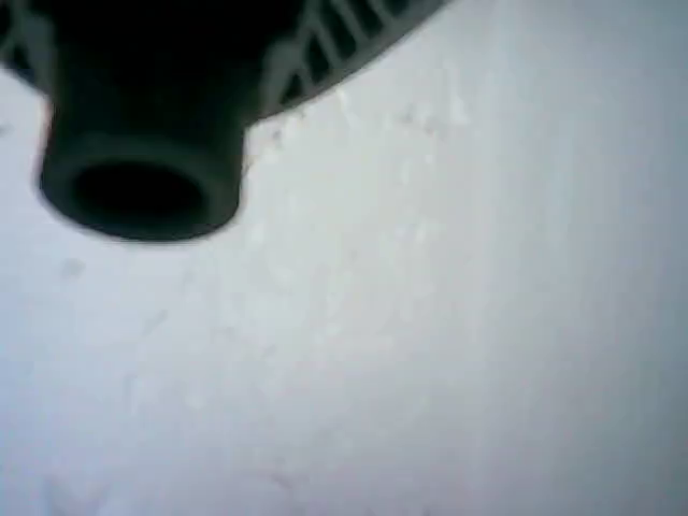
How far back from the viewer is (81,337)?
236mm

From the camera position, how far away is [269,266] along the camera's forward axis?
0.234 meters

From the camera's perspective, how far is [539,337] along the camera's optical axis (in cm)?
24.5

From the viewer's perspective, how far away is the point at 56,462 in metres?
0.248

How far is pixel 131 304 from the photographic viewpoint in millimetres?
235

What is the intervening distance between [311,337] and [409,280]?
0.185 feet

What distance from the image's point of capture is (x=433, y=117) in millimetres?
223

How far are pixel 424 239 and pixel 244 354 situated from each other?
105 mm

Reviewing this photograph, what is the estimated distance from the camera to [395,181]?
0.228m

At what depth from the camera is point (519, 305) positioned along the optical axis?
0.793 feet

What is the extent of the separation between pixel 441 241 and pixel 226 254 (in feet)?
0.340

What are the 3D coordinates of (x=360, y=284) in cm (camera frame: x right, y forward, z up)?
(0.2, 23.7, -1.3)

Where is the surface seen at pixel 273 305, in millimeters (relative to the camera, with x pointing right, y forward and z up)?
(-40, 237, -23)

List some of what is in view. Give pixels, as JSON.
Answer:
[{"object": "black sleeve", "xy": [139, 178]}]

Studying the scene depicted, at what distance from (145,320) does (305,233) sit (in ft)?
0.292
